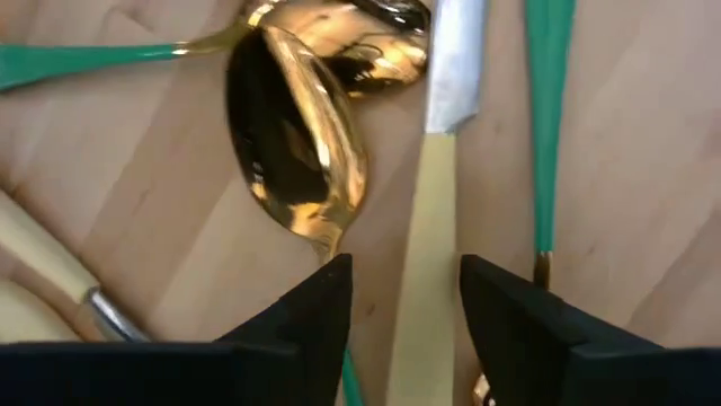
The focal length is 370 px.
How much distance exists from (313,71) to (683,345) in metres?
0.137

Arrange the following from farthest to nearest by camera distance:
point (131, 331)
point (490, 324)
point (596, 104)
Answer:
point (131, 331) > point (596, 104) > point (490, 324)

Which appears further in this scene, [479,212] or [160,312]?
[160,312]

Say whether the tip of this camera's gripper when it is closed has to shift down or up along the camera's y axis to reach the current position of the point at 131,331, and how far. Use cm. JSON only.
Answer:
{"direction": "down", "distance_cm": 2.9}

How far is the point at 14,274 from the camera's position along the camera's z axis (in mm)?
150

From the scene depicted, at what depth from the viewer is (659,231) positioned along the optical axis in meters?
0.107

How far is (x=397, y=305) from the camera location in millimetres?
121

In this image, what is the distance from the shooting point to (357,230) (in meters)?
0.126

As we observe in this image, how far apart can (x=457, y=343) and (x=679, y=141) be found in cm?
8.9

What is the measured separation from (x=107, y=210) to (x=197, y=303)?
0.056 metres

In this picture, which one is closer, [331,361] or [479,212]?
[331,361]

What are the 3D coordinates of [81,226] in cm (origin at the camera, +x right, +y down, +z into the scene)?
(-11.9, 0.8, 15.2)

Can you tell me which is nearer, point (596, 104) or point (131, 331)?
point (596, 104)

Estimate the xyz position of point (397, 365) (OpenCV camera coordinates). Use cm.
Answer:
(1.0, 5.0, 11.4)

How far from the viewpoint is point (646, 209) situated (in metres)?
0.108

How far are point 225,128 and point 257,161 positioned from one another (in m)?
0.026

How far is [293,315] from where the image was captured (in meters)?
0.066

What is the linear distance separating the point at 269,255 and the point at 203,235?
29mm

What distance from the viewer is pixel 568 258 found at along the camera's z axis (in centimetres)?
11.3

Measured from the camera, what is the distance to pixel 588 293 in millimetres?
111

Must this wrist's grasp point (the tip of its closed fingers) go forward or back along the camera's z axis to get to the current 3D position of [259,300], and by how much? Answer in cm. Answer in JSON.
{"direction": "forward", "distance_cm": 2.4}

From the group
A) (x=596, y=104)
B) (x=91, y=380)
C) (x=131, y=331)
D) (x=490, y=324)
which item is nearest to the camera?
(x=91, y=380)

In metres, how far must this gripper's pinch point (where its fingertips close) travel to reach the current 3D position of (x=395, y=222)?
0.019

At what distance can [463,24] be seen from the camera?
115 millimetres

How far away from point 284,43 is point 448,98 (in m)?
0.054

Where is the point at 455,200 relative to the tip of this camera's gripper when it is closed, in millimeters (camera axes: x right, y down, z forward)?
(20, -21, 8)

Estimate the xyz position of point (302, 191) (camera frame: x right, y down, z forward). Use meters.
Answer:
(-0.021, -0.005, 0.122)
